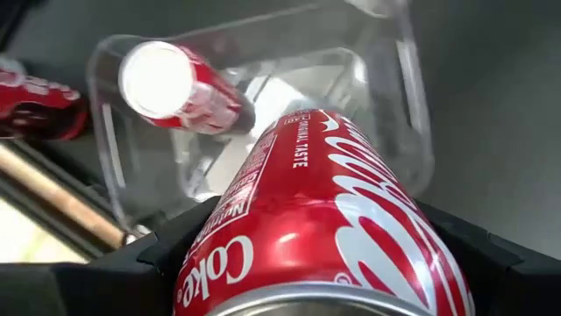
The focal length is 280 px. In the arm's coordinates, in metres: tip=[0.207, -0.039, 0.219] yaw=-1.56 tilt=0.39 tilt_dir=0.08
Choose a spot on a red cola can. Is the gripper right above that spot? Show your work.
Red cola can: at (44, 108)
Going straight down, the gripper lands at: (309, 209)
Gap right in the picture ≈ -0.253 m
Gap up in the picture ≈ 0.079 m
Picture right, in the arm's axes = (cos(yaw), sin(yaw)) = (cos(-1.56), sin(-1.56)) = (0.011, -1.000)
Picture up, in the arm's axes = (-sin(yaw), cos(yaw)) = (1.000, 0.011)
Move = gap right × picture right + gap up × picture up = -0.253 × (0.011, -1.000) + 0.079 × (1.000, 0.011) = (0.076, 0.254) m
New position = tip + move = (0.207, -0.039) + (0.076, 0.254) = (0.283, 0.215) m
Distance to move = √(0.076² + 0.254²) = 0.265 m
Lined up (within 0.02 m)? 0.265 ≥ 0.02, so no
